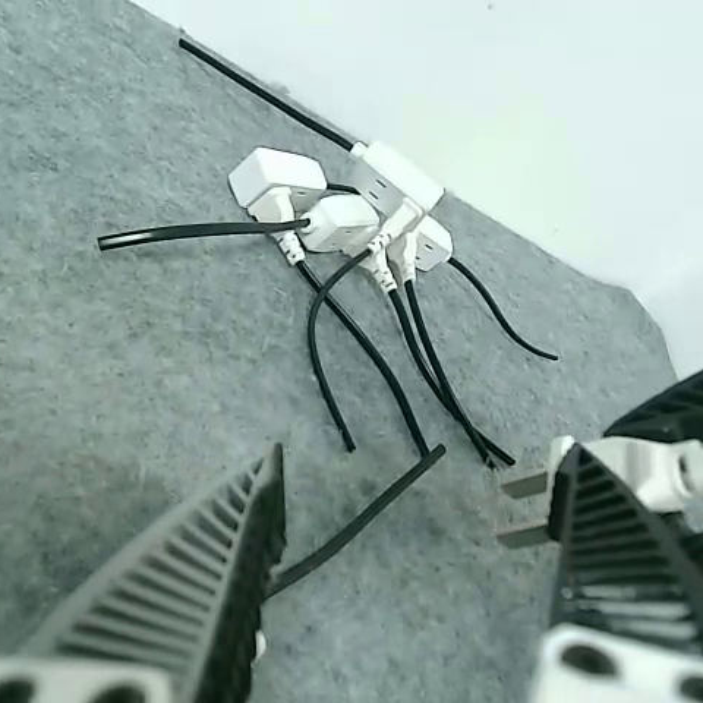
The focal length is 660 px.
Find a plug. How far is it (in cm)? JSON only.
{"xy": [344, 220], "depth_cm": 36.4}
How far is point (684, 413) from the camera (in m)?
0.132
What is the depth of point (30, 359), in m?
0.225
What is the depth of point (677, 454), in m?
0.125
